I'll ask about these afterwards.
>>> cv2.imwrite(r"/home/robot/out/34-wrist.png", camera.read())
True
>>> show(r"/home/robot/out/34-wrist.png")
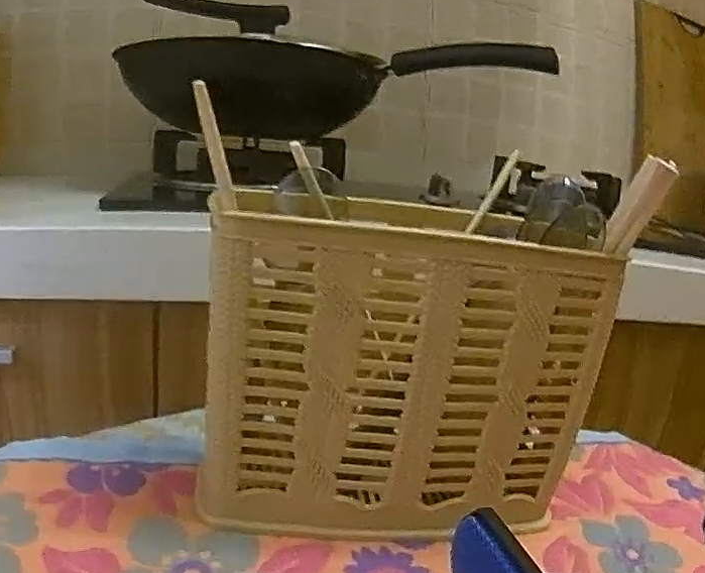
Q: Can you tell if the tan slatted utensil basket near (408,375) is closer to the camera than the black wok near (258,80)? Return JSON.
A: {"value": true}
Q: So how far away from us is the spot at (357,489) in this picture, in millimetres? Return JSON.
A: {"value_mm": 269}
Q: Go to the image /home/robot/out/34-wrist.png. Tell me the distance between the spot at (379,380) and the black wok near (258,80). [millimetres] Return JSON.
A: {"value_mm": 418}
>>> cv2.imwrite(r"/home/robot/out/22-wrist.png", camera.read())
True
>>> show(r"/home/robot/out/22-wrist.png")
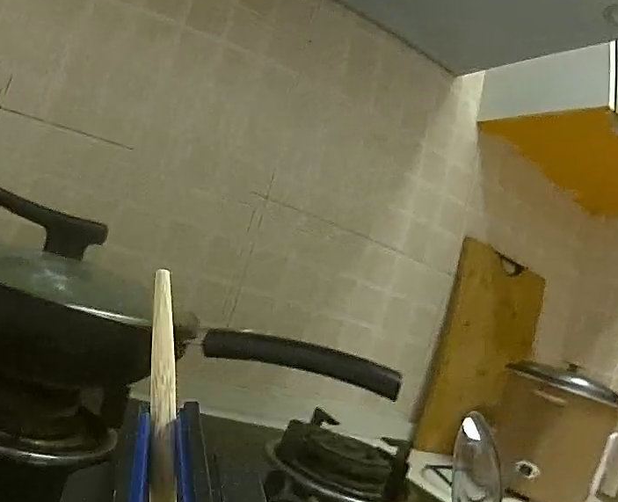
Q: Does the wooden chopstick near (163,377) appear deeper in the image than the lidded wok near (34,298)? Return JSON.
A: {"value": false}
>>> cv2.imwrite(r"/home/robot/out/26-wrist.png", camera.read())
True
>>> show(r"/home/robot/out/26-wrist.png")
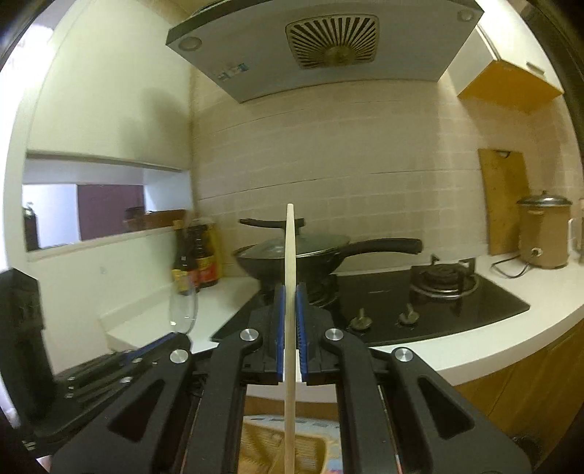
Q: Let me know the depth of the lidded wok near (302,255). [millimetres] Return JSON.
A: {"value_mm": 457}
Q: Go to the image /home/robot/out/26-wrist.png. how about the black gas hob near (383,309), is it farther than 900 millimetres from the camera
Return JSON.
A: {"value": false}
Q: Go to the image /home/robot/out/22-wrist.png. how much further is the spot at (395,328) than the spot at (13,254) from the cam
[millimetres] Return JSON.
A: {"value_mm": 635}
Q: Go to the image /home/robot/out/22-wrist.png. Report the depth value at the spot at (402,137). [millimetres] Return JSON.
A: {"value_mm": 1035}
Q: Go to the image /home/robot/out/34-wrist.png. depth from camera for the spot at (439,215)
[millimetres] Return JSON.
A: {"value_mm": 313}
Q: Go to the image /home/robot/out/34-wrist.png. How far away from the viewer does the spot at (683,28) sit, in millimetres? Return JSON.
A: {"value_mm": 1104}
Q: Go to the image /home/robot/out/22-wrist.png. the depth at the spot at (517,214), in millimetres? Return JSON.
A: {"value_mm": 1217}
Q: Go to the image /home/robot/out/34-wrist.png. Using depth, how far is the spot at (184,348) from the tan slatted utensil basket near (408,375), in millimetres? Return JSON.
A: {"value_mm": 221}
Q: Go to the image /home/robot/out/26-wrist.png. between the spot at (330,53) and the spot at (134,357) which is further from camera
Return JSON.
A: {"value": "spot at (330,53)"}
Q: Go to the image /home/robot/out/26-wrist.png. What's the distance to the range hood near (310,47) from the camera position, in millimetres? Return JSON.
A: {"value_mm": 528}
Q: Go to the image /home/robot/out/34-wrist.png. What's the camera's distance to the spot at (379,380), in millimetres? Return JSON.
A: {"value_mm": 253}
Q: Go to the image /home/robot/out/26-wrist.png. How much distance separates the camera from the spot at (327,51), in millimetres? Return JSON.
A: {"value_mm": 526}
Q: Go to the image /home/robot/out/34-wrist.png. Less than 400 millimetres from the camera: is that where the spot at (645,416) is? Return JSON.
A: {"value": false}
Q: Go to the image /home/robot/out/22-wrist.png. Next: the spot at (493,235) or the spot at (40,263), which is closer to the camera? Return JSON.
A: {"value": "spot at (40,263)"}
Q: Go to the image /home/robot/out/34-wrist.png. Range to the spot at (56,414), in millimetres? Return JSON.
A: {"value_mm": 414}
